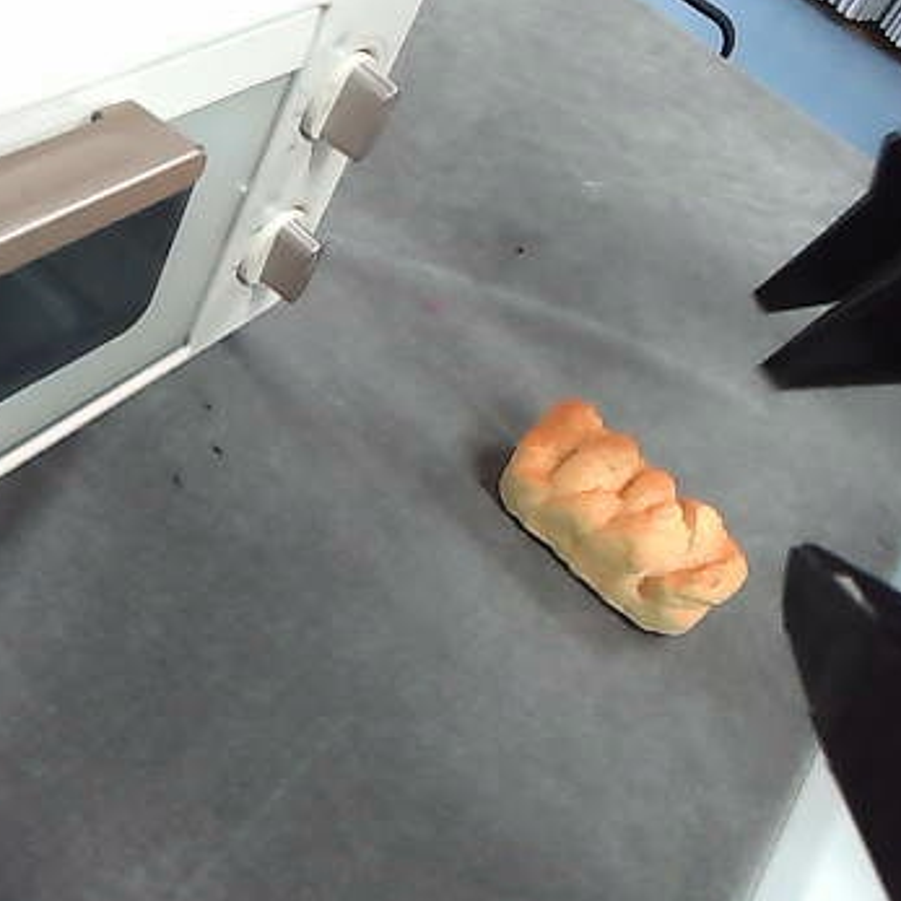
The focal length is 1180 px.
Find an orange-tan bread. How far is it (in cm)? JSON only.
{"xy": [647, 546], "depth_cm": 48.1}
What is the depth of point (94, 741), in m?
0.382
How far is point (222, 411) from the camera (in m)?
0.498
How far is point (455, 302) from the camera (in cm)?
60.6
